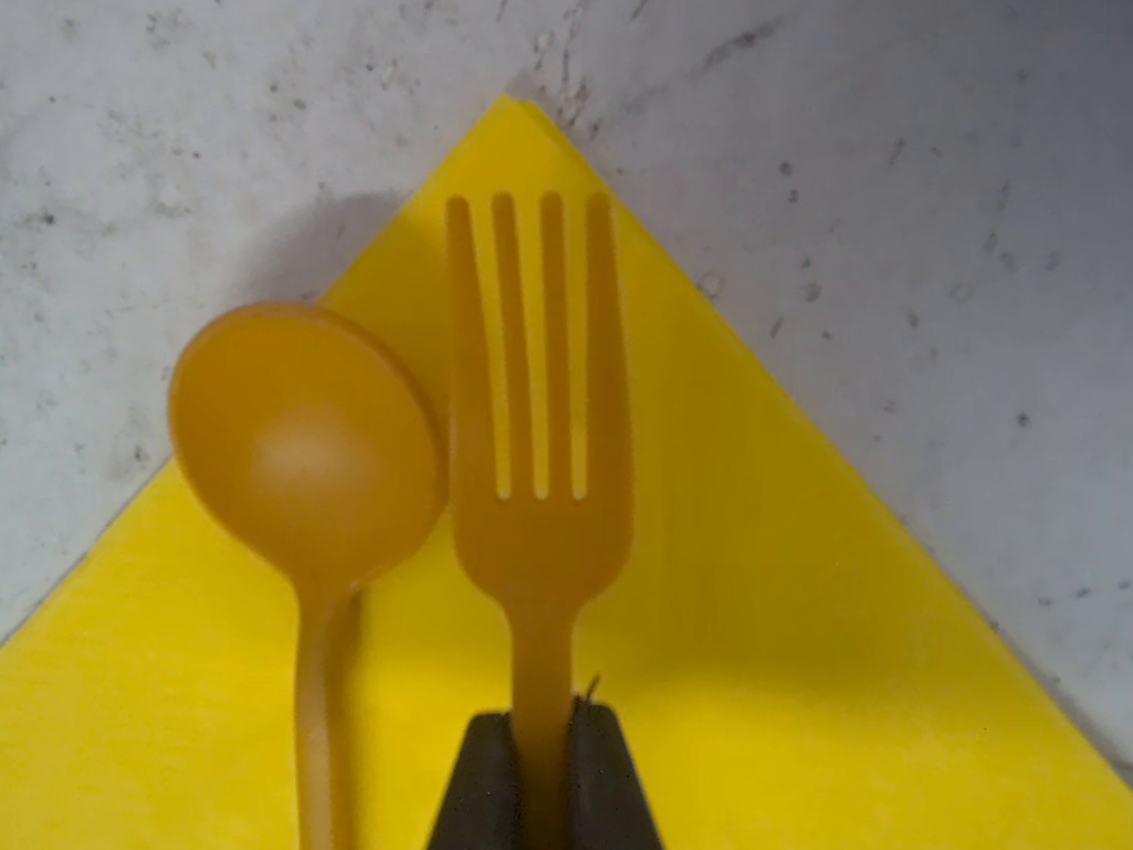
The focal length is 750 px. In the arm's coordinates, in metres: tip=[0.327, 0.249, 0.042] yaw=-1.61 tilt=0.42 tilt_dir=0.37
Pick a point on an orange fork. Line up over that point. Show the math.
Orange fork: at (545, 547)
Going straight down, the gripper lands at: (550, 657)
Gap right in the picture ≈ 0.004 m
Gap up in the picture ≈ 0.026 m
Picture right, in the arm's axes = (cos(yaw), sin(yaw)) = (cos(-1.61), sin(-1.61)) = (-0.039, -0.999)
Picture up, in the arm's axes = (-sin(yaw), cos(yaw)) = (0.999, -0.039)
Move = gap right × picture right + gap up × picture up = 0.004 × (-0.039, -0.999) + 0.026 × (0.999, -0.039) = (0.026, -0.005) m
Goal = tip + move = (0.327, 0.249) + (0.026, -0.005) = (0.353, 0.244) m
Distance to move = √(0.026² + (-0.005)²) = 0.026 m
Lined up before the move (within 0.02 m)? 0.026 ≥ 0.02, so no
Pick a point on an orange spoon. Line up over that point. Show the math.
Orange spoon: at (308, 438)
Going straight down, the gripper lands at: (550, 657)
Gap right in the picture ≈ -0.031 m
Gap up in the picture ≈ 0.035 m
Picture right, in the arm's axes = (cos(yaw), sin(yaw)) = (cos(-1.61), sin(-1.61)) = (-0.039, -0.999)
Picture up, in the arm's axes = (-sin(yaw), cos(yaw)) = (0.999, -0.039)
Move = gap right × picture right + gap up × picture up = -0.031 × (-0.039, -0.999) + 0.035 × (0.999, -0.039) = (0.036, 0.030) m
Goal = tip + move = (0.327, 0.249) + (0.036, 0.030) = (0.363, 0.279) m
Distance to move = √(0.036² + 0.030²) = 0.047 m
Lined up before the move (within 0.02 m)? 0.047 ≥ 0.02, so no
